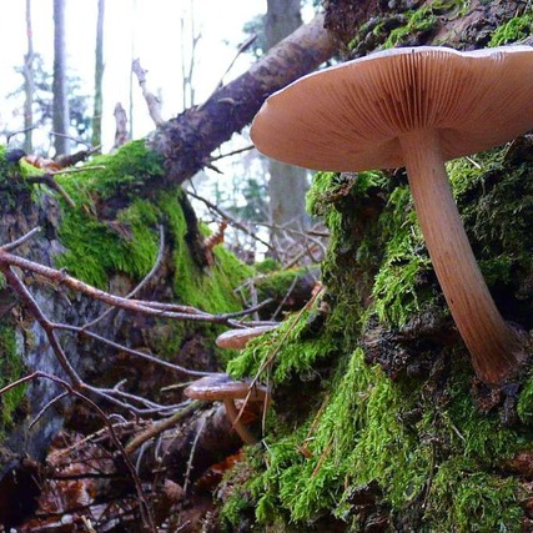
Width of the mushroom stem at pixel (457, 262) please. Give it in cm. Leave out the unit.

1.2

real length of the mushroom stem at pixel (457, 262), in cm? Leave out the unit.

7.8

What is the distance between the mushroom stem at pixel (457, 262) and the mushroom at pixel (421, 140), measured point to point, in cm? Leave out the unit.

4.1

